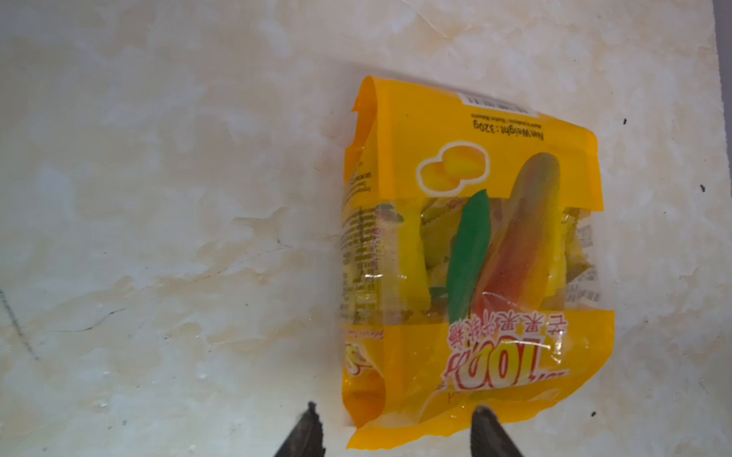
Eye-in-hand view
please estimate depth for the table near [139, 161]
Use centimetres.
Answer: Its depth is about 18.4 centimeters.
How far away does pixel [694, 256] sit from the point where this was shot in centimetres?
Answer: 27.0 centimeters from the camera.
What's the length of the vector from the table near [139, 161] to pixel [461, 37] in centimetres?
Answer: roughly 22.2 centimeters
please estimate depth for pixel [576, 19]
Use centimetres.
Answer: It's about 27.9 centimeters away.
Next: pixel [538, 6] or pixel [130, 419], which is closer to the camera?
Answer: That would be pixel [130, 419].
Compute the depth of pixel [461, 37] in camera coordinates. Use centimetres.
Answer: 24.6 centimeters.
